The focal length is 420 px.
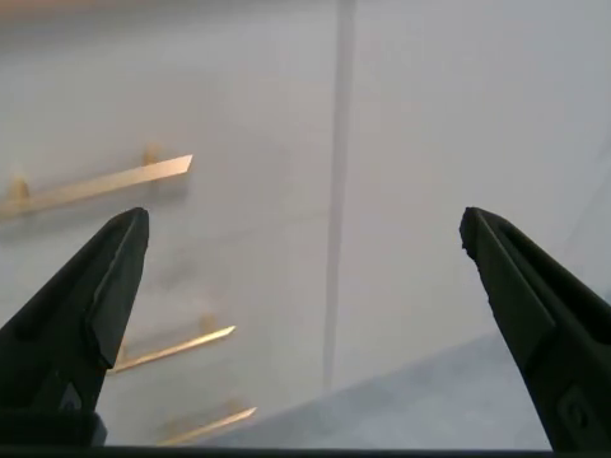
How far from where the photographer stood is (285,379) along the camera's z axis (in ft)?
1.880

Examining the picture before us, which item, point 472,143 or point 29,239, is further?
point 472,143

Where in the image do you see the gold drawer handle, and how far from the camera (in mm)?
(80,191), 282 mm

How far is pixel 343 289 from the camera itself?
480 millimetres

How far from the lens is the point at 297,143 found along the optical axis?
326 millimetres

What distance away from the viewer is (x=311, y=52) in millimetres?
280

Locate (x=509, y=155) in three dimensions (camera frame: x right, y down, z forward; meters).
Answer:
(0.205, -0.074, 0.431)

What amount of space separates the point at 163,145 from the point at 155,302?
0.546 ft

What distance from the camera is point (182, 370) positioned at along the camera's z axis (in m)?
0.471

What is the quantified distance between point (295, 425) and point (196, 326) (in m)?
0.366

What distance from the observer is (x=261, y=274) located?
0.411 meters

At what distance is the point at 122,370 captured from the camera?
16.81 inches

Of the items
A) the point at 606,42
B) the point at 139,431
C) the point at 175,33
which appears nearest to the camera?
the point at 175,33

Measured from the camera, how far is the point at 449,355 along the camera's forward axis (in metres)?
0.758

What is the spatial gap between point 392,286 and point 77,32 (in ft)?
1.369

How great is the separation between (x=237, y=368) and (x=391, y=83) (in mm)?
372

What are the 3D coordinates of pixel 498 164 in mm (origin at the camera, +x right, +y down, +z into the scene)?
(195, -65, 434)
